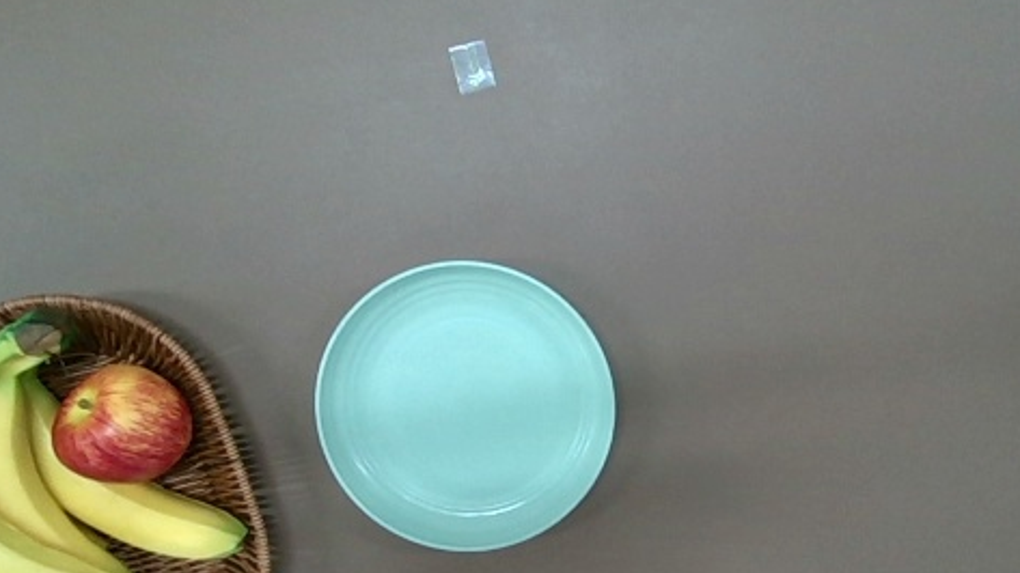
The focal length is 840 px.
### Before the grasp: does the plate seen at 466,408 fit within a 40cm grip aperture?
Yes

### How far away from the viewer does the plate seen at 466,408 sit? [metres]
Depth: 0.575m.

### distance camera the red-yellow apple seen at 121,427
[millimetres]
Roughly 502mm.

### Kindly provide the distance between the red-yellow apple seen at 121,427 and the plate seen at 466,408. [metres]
Around 0.213m, point to point.

